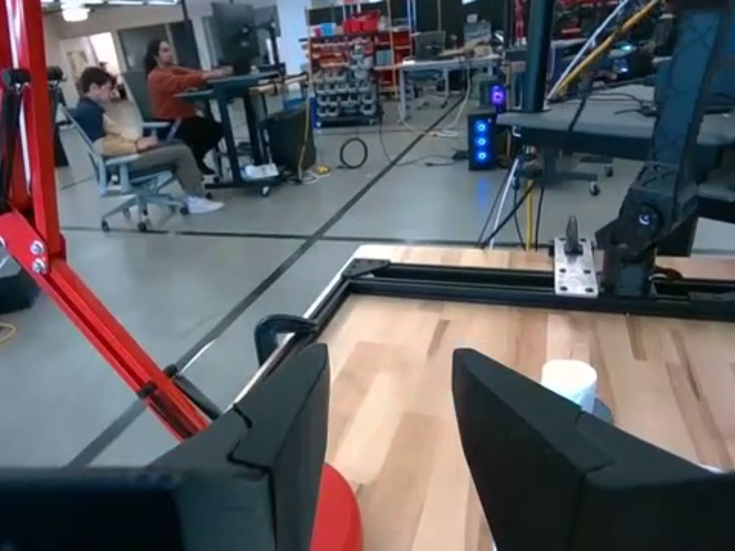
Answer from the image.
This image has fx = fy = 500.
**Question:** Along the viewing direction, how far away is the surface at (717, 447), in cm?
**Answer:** 42

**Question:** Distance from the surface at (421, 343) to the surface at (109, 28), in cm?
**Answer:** 553

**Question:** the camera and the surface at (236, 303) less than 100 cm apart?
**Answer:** No.

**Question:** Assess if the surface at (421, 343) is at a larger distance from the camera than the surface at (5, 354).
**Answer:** No.

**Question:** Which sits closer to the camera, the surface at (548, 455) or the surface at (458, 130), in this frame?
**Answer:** surface at (548, 455)

